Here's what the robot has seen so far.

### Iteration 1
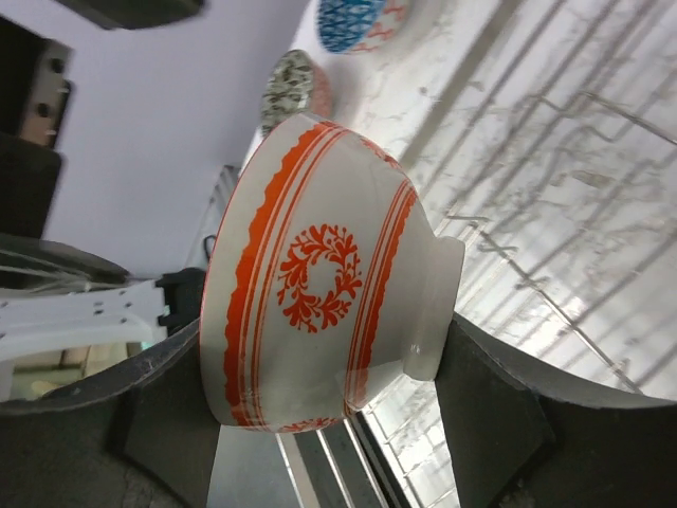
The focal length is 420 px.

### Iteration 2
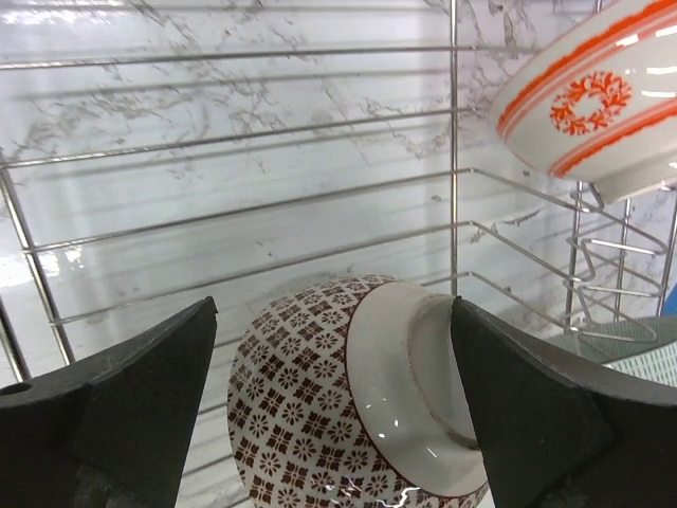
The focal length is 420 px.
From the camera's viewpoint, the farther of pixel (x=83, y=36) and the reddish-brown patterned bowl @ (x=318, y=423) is pixel (x=83, y=36).
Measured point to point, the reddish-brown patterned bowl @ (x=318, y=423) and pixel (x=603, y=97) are 6.0 inches apart.
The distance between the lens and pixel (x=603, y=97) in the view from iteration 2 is 5.9 inches.
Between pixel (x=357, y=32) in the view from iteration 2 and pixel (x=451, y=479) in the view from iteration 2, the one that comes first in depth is pixel (x=451, y=479) in the view from iteration 2.
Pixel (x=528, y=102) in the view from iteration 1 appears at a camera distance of 12.1 inches.
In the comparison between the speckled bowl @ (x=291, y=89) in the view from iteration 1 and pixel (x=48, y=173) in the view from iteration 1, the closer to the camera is pixel (x=48, y=173) in the view from iteration 1.
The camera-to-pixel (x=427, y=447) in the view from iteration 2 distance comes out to 4.9 inches.
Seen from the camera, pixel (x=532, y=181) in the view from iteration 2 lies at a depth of 11.3 inches.
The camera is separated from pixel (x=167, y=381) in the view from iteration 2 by 4.2 inches.
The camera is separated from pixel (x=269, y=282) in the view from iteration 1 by 4.0 inches.
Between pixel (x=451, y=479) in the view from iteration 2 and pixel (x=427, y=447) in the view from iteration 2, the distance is 0.5 inches.
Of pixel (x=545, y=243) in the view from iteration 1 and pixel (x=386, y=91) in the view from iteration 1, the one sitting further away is pixel (x=386, y=91) in the view from iteration 1.
